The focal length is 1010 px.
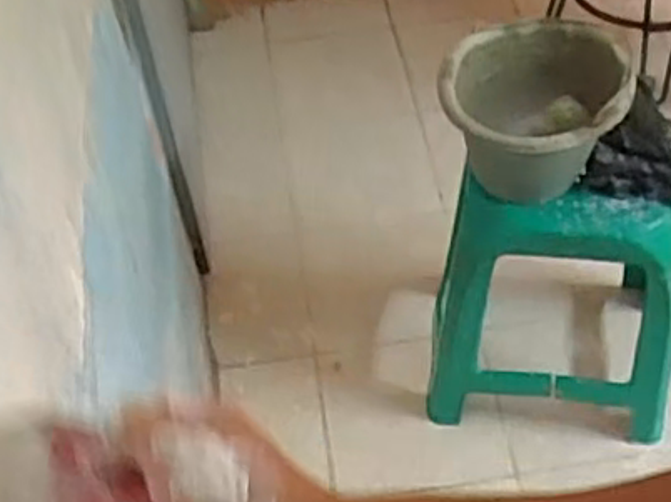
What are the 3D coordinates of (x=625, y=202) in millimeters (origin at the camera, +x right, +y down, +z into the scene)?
(392, -66, 1350)

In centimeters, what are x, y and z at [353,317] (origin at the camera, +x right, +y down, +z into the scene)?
(3.3, 12.5, 186.8)

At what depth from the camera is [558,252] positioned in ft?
4.61

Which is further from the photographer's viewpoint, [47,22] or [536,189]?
[536,189]

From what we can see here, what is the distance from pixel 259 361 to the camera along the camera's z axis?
72.32 inches

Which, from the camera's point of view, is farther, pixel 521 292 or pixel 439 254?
pixel 439 254

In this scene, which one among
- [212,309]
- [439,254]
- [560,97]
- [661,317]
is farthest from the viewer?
[439,254]

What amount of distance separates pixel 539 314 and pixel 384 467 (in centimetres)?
46.4

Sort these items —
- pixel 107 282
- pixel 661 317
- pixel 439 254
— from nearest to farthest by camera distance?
1. pixel 107 282
2. pixel 661 317
3. pixel 439 254

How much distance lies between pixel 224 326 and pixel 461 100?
688 millimetres

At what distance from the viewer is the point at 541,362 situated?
6.184 ft

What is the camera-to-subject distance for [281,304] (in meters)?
1.83

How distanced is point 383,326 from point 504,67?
2.224 ft

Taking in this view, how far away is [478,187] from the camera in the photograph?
54.17 inches

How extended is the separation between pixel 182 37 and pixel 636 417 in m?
1.27

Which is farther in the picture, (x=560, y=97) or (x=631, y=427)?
(x=631, y=427)

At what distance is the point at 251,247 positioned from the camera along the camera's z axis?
6.349 feet

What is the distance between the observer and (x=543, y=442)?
5.409 feet

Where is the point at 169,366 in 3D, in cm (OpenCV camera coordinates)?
(-22.0, 15.3, 134.1)

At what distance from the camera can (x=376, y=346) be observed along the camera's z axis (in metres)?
1.88

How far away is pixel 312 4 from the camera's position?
2.67 meters

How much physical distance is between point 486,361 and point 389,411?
0.968ft

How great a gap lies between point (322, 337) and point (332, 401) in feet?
0.78
